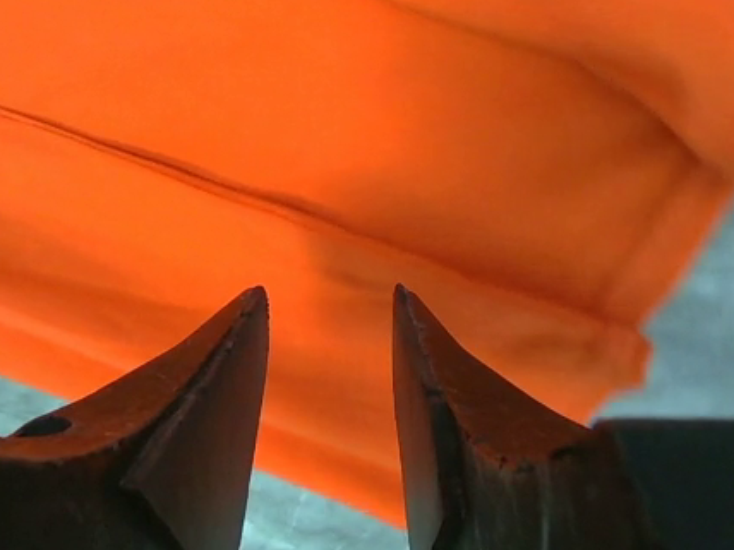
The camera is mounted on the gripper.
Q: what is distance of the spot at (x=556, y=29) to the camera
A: 6.0 inches.
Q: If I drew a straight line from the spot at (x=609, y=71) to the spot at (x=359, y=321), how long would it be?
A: 3.7 inches.
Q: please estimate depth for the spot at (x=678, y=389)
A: 8.4 inches.
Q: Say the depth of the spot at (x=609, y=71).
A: 6.3 inches.
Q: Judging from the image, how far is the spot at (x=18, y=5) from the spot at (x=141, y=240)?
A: 2.5 inches.
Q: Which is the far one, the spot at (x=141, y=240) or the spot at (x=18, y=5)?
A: The spot at (x=141, y=240).
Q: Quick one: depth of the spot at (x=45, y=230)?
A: 6.9 inches.
